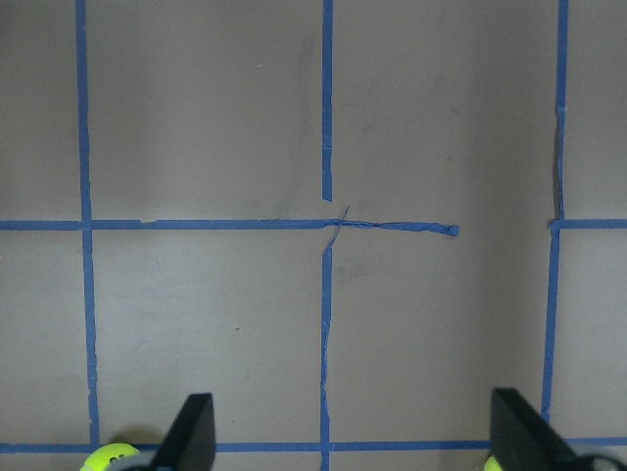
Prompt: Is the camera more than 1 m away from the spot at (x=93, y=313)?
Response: no

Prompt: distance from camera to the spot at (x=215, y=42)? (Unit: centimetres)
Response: approximately 45.0 cm

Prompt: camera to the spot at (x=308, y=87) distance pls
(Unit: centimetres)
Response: approximately 45.4 cm

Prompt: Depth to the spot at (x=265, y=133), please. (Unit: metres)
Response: approximately 0.457 m

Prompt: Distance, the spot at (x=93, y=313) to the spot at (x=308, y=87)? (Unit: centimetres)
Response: approximately 31.7 cm

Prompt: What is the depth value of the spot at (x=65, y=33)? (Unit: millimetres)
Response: approximately 446 mm

